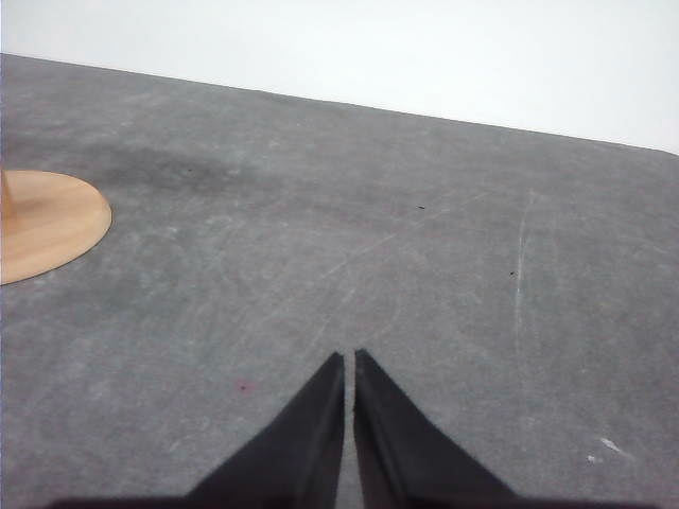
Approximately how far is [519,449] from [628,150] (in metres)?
0.58

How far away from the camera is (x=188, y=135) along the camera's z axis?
0.54 m

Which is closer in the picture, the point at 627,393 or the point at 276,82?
the point at 627,393

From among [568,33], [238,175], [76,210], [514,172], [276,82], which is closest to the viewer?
[76,210]

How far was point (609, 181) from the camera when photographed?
1.859 ft

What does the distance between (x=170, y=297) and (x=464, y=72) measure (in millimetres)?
528

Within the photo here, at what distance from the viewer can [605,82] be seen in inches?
25.60

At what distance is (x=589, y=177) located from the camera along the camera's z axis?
0.57 metres

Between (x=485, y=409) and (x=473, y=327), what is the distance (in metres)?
0.07

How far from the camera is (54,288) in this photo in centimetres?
30.5

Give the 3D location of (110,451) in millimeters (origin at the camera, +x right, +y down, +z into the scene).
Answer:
(-108, 90, 219)

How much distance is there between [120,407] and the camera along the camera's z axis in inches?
9.37

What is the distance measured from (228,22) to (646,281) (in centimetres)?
60.1

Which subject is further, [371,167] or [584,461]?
[371,167]

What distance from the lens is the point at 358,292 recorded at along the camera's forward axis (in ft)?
1.11

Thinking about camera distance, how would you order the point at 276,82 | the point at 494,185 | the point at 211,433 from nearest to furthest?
1. the point at 211,433
2. the point at 494,185
3. the point at 276,82

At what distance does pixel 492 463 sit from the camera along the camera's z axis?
0.23 meters

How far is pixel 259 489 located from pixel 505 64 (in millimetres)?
691

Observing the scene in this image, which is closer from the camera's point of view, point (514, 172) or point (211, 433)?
point (211, 433)

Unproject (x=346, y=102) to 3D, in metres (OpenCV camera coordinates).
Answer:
(-0.003, -0.222, 0.707)

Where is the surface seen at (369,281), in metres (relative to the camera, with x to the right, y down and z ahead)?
(0.015, 0.021, 0.348)

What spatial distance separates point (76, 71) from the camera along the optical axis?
68.7 centimetres

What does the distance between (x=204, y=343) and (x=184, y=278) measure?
0.07 meters
